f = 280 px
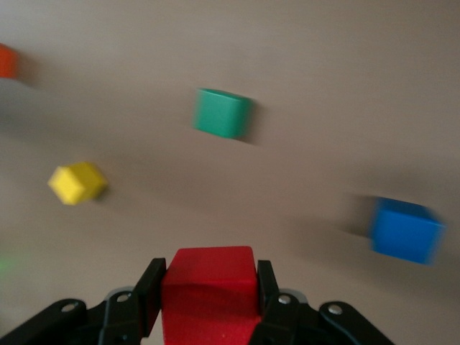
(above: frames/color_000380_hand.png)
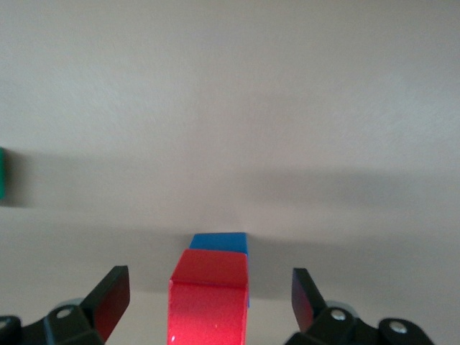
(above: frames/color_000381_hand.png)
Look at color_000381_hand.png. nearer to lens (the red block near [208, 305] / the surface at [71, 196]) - The red block near [208, 305]
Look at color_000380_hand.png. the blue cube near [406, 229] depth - 11.0 inches
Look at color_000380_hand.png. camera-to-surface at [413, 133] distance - 11.7 inches
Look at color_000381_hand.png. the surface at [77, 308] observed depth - 4.3 inches
